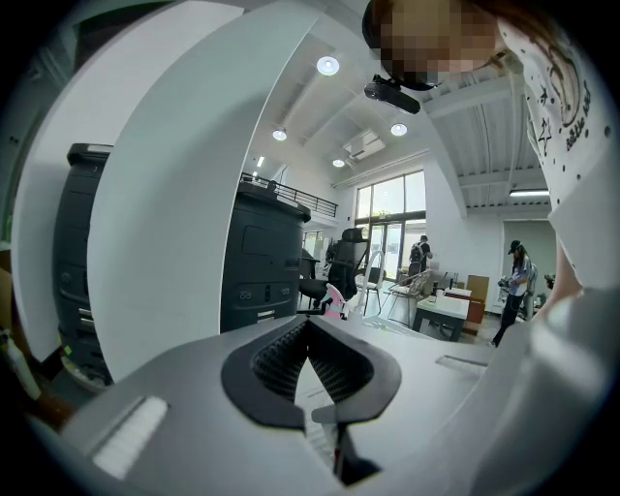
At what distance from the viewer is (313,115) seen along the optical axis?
4050 millimetres

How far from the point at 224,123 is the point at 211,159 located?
63mm

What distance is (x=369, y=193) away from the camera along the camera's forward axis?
6.155m

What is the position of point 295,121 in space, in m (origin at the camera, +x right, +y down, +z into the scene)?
(-0.483, -4.495, 4.405)

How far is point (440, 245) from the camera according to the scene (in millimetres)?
3441

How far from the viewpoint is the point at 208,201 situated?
16.1 cm

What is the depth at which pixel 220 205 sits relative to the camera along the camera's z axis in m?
0.170

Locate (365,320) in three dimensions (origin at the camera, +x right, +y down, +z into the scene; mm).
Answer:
(265, 358, 616)

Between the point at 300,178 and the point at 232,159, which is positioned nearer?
the point at 232,159

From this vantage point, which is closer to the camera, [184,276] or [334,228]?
[184,276]

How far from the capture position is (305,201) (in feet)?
22.104

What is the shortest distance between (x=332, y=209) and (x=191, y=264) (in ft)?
25.475

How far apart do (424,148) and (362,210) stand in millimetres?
3588

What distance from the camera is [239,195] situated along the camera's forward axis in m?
0.552

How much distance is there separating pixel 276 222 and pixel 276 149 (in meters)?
6.286

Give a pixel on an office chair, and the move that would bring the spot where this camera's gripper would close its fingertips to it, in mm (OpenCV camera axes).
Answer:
(339,271), offset (292, 219, 1299)

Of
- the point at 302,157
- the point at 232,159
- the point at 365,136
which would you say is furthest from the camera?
the point at 302,157

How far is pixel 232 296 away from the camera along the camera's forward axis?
0.564 metres
